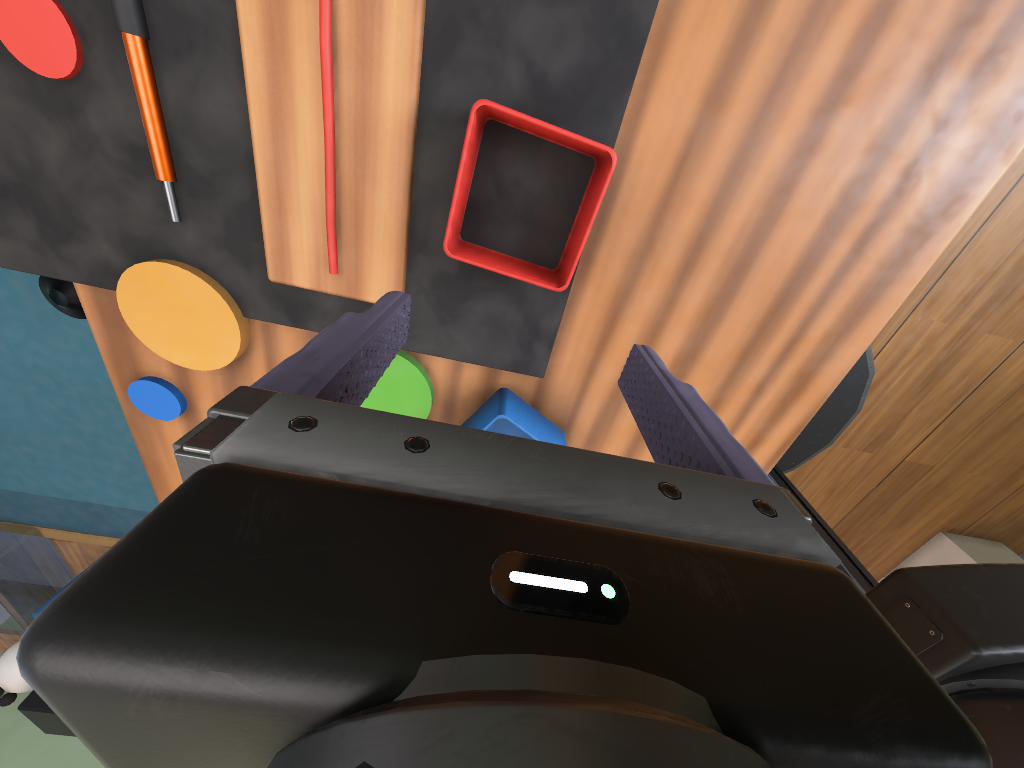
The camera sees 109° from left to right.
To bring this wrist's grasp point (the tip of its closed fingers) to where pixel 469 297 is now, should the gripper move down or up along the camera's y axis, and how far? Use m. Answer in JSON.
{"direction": "up", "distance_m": 0.051}

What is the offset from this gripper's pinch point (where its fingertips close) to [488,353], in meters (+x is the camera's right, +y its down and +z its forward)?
(-0.026, -0.006, 0.150)

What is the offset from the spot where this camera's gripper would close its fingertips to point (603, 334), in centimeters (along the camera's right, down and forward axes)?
(7.8, -2.3, 14.3)

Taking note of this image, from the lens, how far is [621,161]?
26.1 cm

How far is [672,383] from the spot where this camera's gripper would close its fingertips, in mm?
74

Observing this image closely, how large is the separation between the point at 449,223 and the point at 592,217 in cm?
9.2

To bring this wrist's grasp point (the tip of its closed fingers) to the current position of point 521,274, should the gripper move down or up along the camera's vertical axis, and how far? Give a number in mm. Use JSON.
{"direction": "up", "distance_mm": 56}

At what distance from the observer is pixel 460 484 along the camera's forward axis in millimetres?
62

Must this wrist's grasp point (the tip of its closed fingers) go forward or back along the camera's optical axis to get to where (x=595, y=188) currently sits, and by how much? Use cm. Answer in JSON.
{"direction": "forward", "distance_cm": 6.0}

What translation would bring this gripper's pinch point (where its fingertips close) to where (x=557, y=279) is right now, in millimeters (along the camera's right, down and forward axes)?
(30, -57, 91)

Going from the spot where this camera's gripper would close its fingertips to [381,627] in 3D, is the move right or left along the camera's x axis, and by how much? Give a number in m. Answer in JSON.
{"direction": "left", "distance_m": 0.019}

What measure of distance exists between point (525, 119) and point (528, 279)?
3.57 inches

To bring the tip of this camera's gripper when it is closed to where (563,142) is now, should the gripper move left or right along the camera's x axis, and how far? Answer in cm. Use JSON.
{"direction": "right", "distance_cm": 3.1}

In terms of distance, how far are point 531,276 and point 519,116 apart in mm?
93

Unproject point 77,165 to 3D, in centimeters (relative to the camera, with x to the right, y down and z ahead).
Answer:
(-31.4, -15.8, 26.5)

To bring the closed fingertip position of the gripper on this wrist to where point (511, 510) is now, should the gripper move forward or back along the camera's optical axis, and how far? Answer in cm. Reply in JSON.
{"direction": "back", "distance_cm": 12.4}

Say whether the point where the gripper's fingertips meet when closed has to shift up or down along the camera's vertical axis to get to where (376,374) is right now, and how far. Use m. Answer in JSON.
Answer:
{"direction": "down", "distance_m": 0.018}

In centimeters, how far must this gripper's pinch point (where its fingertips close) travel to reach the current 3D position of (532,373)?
16.1

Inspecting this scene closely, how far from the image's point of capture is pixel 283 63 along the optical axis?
22.9 cm

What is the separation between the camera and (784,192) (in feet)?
0.880
